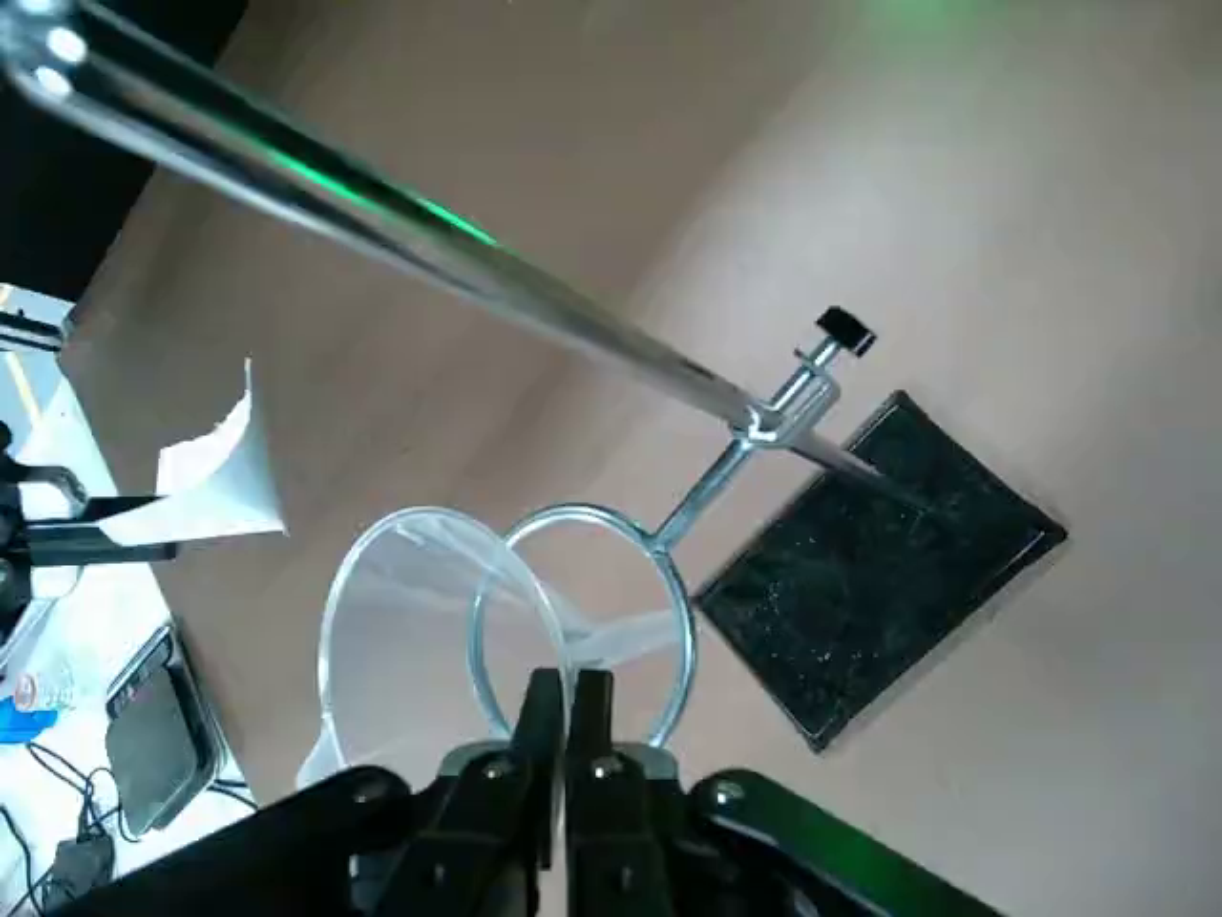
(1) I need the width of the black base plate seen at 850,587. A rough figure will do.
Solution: 127 millimeters
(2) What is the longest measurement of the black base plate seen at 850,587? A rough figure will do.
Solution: 201 millimeters
